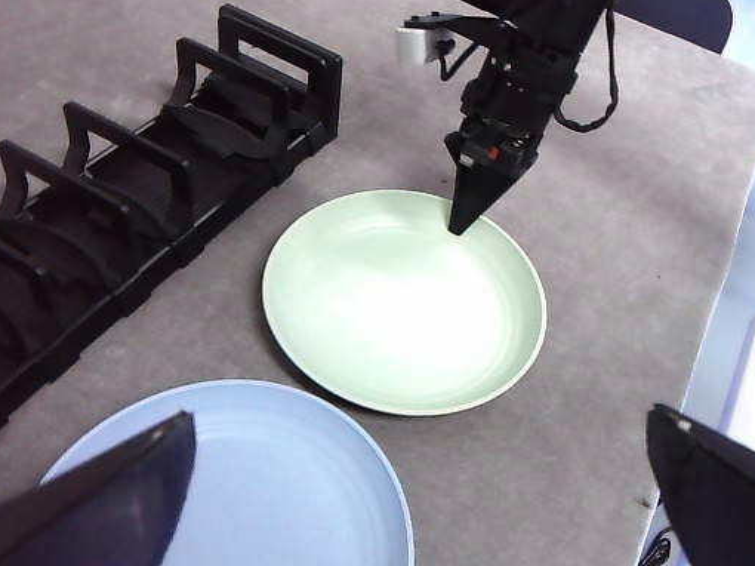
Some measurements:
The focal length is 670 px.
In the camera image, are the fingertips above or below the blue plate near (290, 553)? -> above
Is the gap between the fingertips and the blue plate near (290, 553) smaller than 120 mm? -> nope
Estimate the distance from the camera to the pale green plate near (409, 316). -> roughly 486 mm
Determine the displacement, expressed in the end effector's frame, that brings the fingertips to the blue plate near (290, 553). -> left 72 mm / down 190 mm / forward 181 mm
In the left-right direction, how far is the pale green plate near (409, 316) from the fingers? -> left 10 mm
